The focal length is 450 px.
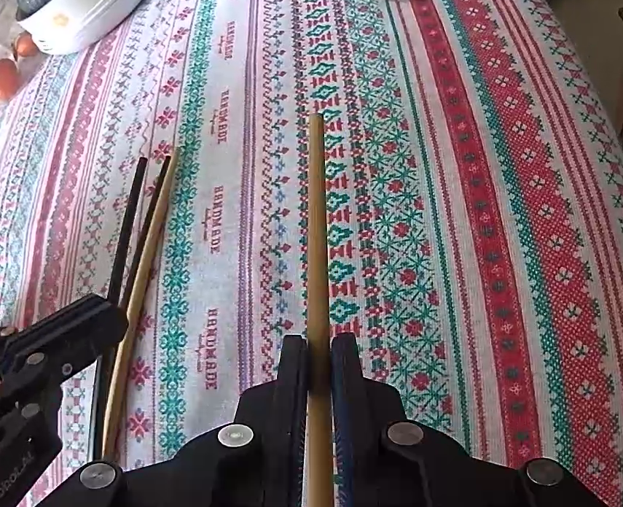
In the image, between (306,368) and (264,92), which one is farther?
(264,92)

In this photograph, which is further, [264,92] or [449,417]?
[264,92]

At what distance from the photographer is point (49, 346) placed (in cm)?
15.1

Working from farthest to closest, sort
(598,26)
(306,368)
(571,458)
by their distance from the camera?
(598,26) → (571,458) → (306,368)

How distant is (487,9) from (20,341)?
0.946ft

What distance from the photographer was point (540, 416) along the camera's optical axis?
142mm

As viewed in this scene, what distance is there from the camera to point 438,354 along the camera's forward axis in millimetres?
171

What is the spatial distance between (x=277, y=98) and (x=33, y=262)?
0.228m

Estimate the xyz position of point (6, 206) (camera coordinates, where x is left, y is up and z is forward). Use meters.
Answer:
(0.289, 0.040, 0.352)

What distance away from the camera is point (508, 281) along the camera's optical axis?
167 mm

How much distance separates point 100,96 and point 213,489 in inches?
14.41

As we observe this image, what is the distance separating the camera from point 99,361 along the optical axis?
237mm

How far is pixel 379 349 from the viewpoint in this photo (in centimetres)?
18.2

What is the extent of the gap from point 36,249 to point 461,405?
1.048 ft

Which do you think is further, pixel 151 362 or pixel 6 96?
pixel 6 96

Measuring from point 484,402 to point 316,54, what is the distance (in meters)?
0.214

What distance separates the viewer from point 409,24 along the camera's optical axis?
9.31 inches

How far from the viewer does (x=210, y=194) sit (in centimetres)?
25.1

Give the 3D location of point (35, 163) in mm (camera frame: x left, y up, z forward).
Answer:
(255, 79, 352)

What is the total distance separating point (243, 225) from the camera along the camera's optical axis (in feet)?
0.765

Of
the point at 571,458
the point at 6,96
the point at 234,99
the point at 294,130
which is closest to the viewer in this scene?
the point at 571,458

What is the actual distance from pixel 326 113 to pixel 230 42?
0.374 ft

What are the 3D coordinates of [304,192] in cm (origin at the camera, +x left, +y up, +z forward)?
(0.4, 3.1, 22.5)
